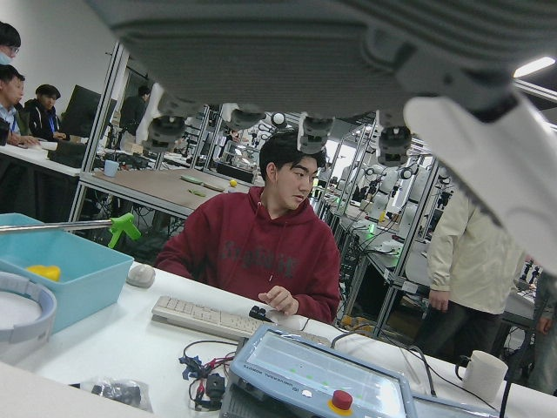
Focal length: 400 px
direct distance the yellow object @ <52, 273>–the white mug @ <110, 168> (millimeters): 1625
